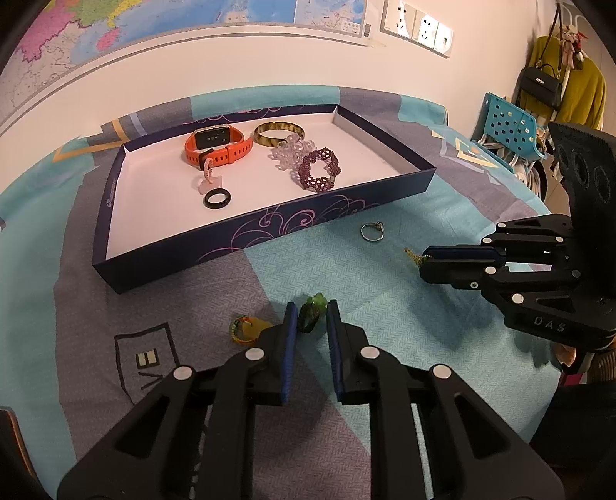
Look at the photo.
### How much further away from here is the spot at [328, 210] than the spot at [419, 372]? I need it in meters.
0.098 m

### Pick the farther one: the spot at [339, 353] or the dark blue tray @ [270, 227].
the dark blue tray @ [270, 227]

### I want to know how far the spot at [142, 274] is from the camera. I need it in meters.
0.118 m

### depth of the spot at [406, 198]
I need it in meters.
0.216 m

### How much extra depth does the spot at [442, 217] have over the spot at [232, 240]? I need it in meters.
0.064 m

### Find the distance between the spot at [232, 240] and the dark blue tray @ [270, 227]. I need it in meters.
0.026 m

